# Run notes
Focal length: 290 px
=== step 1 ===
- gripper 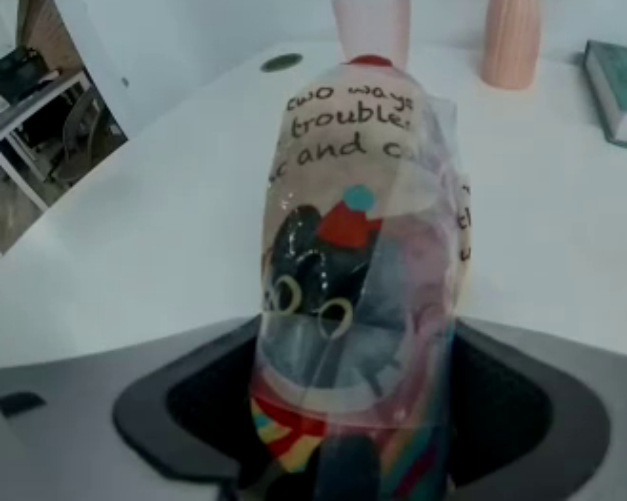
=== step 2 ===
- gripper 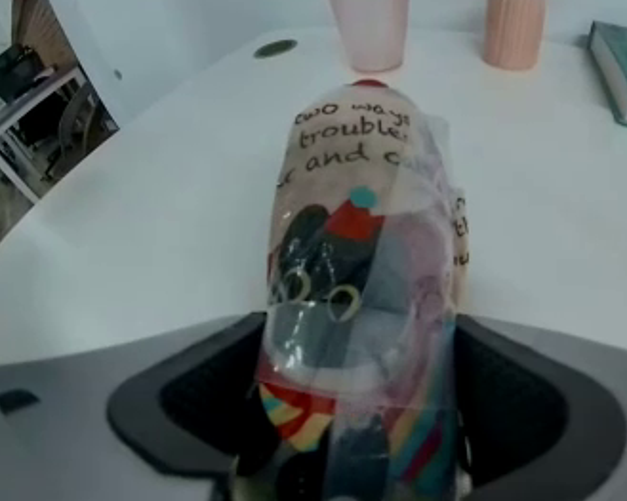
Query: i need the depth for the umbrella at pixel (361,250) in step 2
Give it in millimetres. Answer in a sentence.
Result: The camera is 78 mm from the umbrella at pixel (361,250) in step 2.
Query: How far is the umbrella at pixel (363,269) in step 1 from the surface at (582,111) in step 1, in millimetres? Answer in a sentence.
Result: I'd say 271 mm.
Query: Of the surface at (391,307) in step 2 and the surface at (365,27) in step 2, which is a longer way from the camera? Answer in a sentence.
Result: The surface at (365,27) in step 2 is more distant.
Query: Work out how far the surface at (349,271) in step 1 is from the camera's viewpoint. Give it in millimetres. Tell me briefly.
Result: Depth: 82 mm.
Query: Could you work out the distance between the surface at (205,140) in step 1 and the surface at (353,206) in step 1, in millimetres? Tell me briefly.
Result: Approximately 264 mm.
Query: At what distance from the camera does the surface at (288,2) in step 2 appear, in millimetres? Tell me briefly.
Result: Maybe 370 mm.
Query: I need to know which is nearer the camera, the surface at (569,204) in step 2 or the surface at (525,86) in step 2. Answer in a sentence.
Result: The surface at (569,204) in step 2 is nearer the lens.
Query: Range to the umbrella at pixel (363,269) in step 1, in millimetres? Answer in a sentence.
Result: I'd say 81 mm.
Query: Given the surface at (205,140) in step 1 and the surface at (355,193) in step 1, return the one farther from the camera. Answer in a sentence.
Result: That's the surface at (205,140) in step 1.
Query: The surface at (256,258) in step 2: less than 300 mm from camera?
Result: Yes
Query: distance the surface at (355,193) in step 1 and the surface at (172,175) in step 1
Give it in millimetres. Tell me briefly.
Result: About 240 mm, straight-line.
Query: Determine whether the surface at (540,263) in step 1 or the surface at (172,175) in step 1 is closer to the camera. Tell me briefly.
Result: Should be the surface at (540,263) in step 1.
